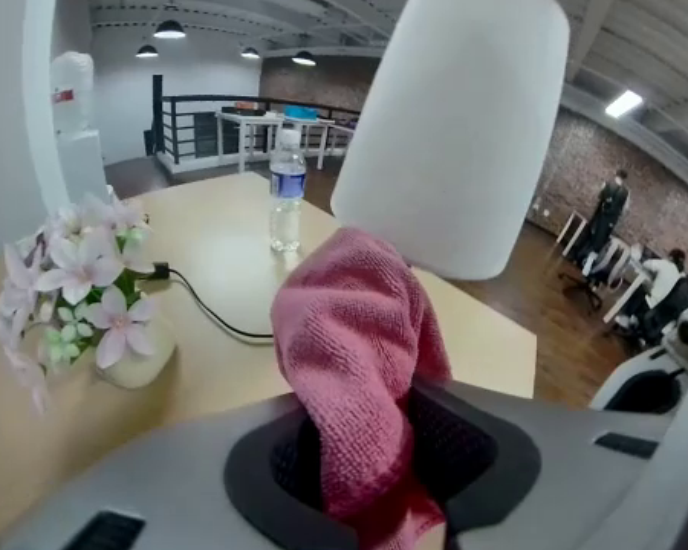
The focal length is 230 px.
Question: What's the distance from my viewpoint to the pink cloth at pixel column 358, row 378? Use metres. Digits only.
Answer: 0.073

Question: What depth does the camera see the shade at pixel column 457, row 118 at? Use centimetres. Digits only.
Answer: 9.2

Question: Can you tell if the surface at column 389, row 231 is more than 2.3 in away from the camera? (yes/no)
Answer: yes

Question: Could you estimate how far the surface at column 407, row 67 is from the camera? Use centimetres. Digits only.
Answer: 9.4

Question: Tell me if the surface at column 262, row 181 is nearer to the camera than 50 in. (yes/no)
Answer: yes

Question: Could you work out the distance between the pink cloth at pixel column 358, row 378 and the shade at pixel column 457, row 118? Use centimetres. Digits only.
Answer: 12.6

